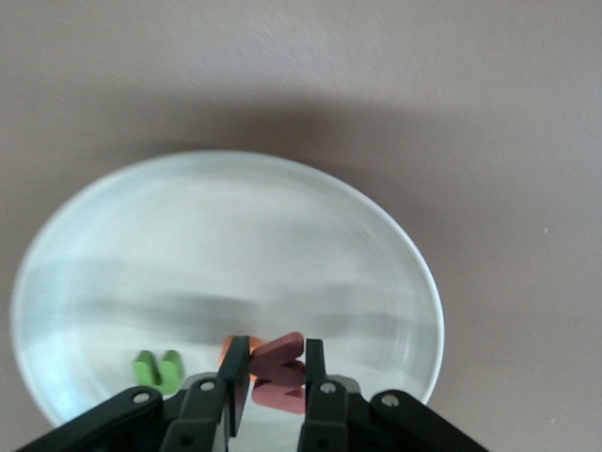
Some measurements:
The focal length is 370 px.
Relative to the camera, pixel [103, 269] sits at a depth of seventeen centimetres.
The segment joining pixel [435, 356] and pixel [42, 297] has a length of eighteen centimetres.
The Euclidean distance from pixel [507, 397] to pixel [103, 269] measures twenty-four centimetres.
